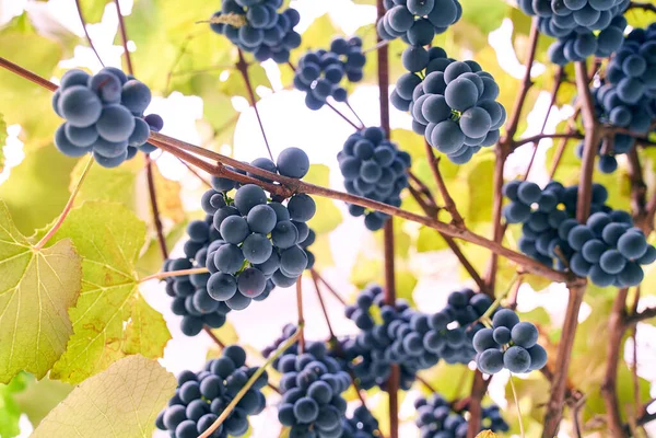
<question>Do you know how wide the grape near (80, 106) is?</question>
<answer>Approx. 1.5 centimetres</answer>
<question>Which lies at the greater depth: the grape stem near (499, 165) or the grape near (80, 106)?</question>
<answer>The grape stem</answer>
<question>closer one? the green leaf near (107, 294) / the grape cluster near (257, 234)</question>
<answer>The grape cluster</answer>
<question>Can you estimate how long the grape stem near (499, 165) is?</question>
<answer>Approx. 26.7 centimetres</answer>
<question>What's the physical length of the thin twig near (546, 119)?</question>
<answer>Approx. 8.1 centimetres</answer>
